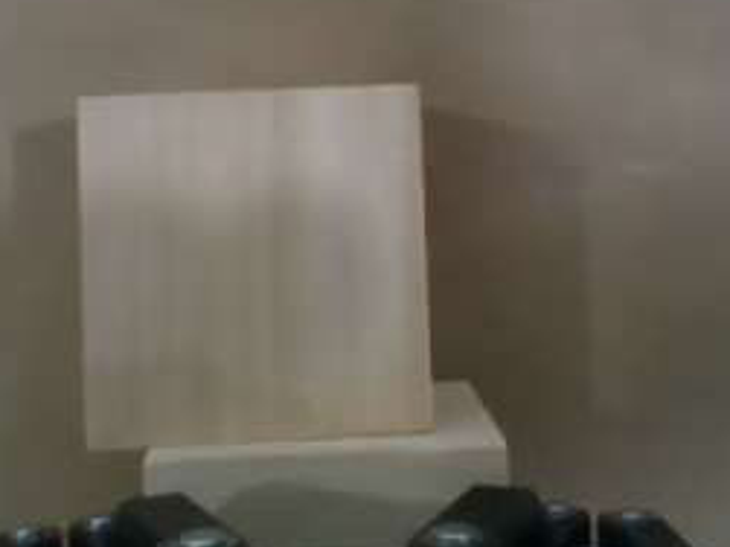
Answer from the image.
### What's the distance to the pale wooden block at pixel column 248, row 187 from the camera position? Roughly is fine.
Around 192 millimetres.

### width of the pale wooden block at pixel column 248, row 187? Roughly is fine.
Somewhere near 49 millimetres.

